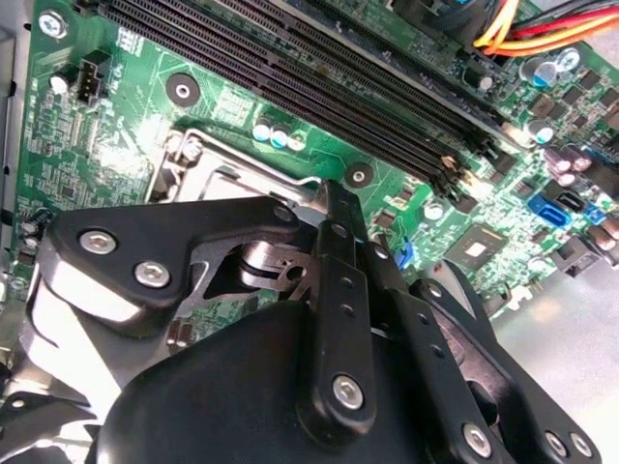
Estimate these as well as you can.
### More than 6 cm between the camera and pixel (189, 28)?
Yes

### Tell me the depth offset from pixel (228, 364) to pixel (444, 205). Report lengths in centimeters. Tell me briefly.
Subtracting the depth of pixel (228, 364) from that of pixel (444, 205) gives 10.1 cm.

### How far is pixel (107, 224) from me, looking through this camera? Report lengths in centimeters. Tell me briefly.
The z-distance from the camera to pixel (107, 224) is 7.8 cm.

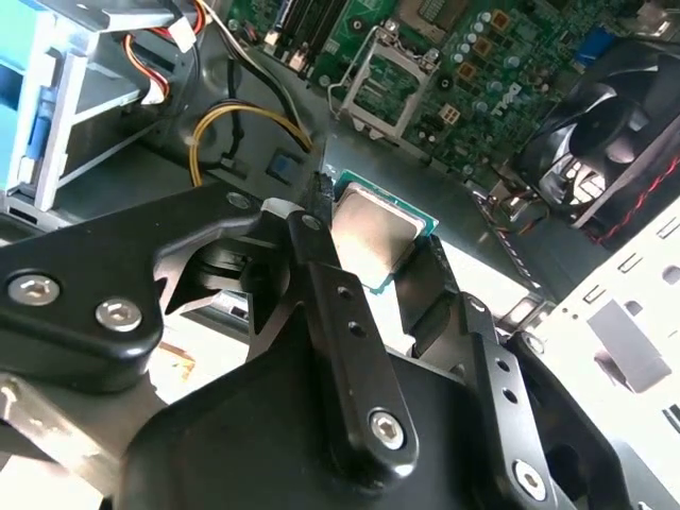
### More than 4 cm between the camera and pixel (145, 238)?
Yes

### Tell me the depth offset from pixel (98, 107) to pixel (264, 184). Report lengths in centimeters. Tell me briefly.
Subtracting the depth of pixel (98, 107) from that of pixel (264, 184) gives 14.5 cm.

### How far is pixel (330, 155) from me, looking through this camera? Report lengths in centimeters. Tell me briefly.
The z-distance from the camera to pixel (330, 155) is 22.4 cm.

